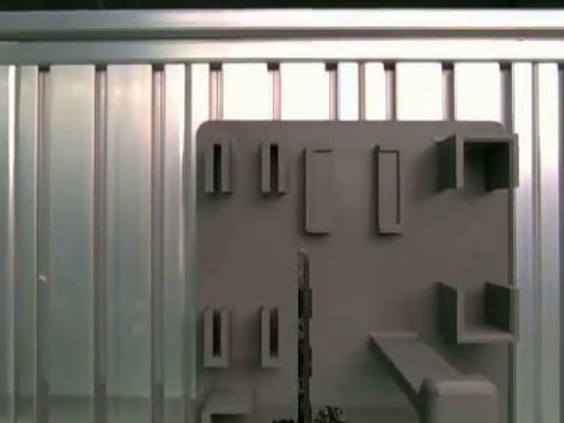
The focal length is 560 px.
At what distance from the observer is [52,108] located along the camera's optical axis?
0.38m

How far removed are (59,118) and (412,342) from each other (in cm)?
27.6

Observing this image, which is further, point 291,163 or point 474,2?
point 474,2

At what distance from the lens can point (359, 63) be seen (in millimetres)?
382

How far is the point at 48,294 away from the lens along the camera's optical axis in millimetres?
374

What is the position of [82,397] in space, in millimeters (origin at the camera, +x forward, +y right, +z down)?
(373, -136, 126)

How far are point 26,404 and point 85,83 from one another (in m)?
0.22

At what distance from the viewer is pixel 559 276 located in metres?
0.38

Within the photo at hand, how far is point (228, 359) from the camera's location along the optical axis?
368mm

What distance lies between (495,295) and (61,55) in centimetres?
32.9

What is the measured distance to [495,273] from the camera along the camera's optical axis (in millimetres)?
373

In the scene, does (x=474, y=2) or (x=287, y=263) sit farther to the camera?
(x=474, y=2)

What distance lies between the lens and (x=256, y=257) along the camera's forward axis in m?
0.37

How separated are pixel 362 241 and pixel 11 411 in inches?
10.41

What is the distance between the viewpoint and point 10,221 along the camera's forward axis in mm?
374

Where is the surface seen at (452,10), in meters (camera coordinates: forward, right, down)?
(0.380, 0.115, -0.137)

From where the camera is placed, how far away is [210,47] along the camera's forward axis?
0.38 m

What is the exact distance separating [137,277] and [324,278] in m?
0.13

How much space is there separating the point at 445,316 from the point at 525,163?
119 mm

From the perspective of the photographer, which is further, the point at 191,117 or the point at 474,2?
the point at 474,2

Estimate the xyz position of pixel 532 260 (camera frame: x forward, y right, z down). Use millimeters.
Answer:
(379, 169, 33)
